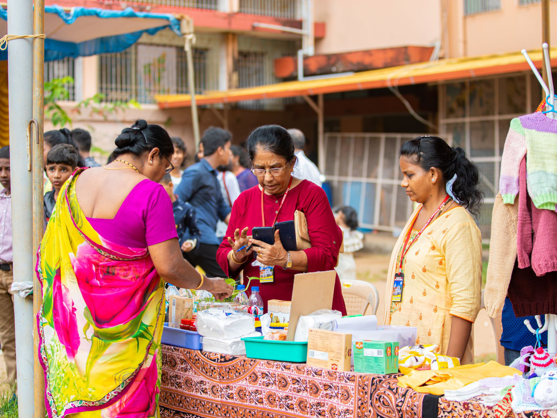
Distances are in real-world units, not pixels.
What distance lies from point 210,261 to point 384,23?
956 centimetres

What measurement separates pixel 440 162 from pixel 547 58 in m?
0.61

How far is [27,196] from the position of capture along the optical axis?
9.85ft

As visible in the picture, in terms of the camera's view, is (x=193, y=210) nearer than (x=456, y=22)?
Yes

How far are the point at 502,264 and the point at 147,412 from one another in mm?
1507

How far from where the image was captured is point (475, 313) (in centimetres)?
254

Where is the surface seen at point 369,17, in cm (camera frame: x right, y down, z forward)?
(198, -415, 1377)

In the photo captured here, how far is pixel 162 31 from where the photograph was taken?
14.7 meters

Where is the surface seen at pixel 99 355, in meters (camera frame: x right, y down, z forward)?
(-0.69, 0.57, 2.45)

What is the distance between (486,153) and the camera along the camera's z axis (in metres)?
10.9

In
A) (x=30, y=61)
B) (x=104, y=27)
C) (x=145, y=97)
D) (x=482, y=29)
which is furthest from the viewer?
(x=145, y=97)

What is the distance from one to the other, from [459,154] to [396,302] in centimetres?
70

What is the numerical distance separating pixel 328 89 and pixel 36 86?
8.49 meters

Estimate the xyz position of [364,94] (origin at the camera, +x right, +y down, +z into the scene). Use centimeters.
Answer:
(192, -255, 1414)

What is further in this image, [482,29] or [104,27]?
[482,29]

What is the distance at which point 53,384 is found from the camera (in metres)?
2.52

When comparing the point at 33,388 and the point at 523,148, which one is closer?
the point at 523,148

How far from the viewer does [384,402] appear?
216cm

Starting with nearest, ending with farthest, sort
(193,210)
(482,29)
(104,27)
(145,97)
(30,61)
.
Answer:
1. (30,61)
2. (193,210)
3. (104,27)
4. (482,29)
5. (145,97)

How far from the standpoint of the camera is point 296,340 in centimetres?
251

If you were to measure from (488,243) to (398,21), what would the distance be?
17.6 ft

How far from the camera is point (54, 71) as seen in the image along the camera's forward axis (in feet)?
44.9

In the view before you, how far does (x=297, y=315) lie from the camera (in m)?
2.51
